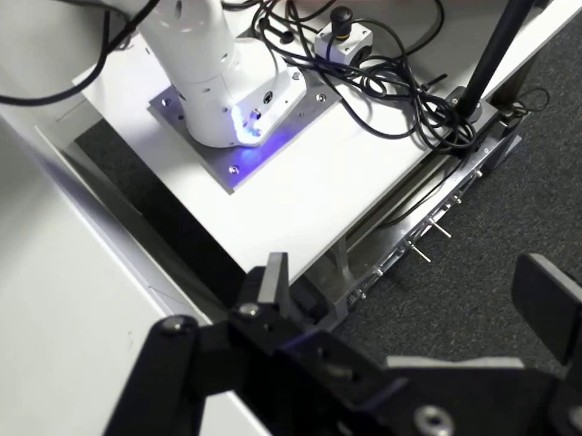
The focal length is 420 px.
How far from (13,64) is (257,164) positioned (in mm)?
1319

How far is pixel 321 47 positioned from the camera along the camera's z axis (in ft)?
2.464

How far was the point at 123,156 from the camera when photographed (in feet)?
5.861

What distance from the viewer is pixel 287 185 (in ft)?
2.287

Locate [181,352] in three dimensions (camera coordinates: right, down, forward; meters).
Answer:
(-0.026, 0.032, 0.101)

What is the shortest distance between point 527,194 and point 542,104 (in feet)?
1.419

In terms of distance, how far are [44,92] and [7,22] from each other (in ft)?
0.966

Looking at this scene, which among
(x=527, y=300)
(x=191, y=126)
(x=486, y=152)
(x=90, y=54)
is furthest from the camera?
(x=90, y=54)

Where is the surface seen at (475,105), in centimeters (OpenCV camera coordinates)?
(30.6, -18.7, 66.9)

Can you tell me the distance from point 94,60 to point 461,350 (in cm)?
176.2

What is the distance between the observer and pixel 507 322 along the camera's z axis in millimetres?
1310

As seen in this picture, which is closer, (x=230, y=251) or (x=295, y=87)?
(x=230, y=251)

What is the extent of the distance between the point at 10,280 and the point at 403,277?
1158mm

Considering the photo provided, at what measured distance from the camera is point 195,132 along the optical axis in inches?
28.19

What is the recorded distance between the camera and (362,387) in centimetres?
7.9

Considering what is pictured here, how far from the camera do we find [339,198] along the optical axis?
26.69 inches

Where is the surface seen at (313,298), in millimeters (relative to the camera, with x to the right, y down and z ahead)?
(73, 263, 1347)

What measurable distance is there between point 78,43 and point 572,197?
1.942 meters

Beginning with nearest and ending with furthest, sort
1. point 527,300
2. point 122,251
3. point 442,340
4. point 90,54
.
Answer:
point 527,300 → point 122,251 → point 442,340 → point 90,54

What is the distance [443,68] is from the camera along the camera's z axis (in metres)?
0.745

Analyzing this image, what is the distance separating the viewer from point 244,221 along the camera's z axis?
0.682 meters

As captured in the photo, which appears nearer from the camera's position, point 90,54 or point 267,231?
point 267,231
